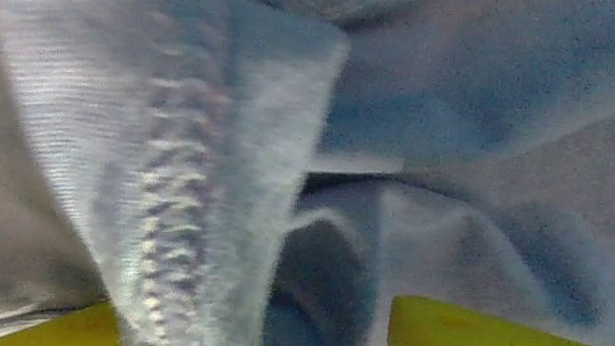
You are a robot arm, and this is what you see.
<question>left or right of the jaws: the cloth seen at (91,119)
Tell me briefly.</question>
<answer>In this image, the cloth seen at (91,119) sits on the gripper's left.</answer>
